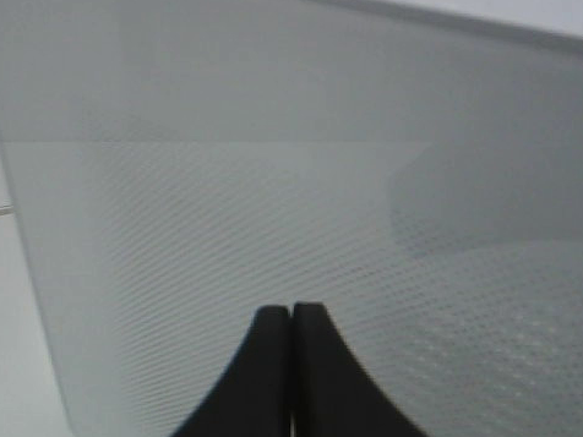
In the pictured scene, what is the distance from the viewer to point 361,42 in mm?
113

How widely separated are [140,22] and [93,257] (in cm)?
9.5

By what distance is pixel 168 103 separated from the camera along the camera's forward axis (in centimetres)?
15.1

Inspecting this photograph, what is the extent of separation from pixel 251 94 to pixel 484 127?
5.3 centimetres

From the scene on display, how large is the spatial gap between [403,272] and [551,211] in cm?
3.6

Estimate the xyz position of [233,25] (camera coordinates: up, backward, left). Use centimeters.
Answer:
(4.1, -12.9, 1.2)

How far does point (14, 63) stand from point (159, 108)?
2.31 inches

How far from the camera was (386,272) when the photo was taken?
135 millimetres

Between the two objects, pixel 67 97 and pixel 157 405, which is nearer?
pixel 67 97

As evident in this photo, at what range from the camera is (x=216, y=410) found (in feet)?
0.268

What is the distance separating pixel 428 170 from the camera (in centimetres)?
11.8

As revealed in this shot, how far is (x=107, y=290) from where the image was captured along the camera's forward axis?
217 mm

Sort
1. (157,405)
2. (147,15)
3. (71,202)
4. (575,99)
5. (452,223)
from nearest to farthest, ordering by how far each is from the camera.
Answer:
(575,99), (452,223), (147,15), (71,202), (157,405)

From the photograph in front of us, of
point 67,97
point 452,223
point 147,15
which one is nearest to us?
point 452,223

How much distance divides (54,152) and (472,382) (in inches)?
5.53

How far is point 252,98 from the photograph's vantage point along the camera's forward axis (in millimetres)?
135

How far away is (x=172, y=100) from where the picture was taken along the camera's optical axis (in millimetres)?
150

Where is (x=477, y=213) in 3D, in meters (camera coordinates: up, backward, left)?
(0.001, -0.115, -0.035)

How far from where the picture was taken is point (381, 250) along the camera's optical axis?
0.133 metres

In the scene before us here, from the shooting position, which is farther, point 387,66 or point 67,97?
point 67,97

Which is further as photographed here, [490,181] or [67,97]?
[67,97]

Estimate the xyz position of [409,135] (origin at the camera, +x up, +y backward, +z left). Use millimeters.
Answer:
(16, -116, -23)

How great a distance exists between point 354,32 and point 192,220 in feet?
0.251
